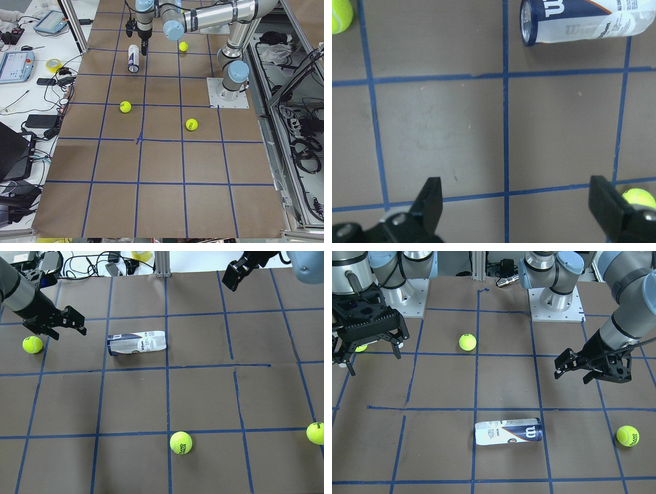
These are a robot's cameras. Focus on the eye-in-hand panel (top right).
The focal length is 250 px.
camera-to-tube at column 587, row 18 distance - 14.6in.
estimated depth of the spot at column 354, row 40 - 16.0in.
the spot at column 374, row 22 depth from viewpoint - 15.9in.
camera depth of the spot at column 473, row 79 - 17.5in.
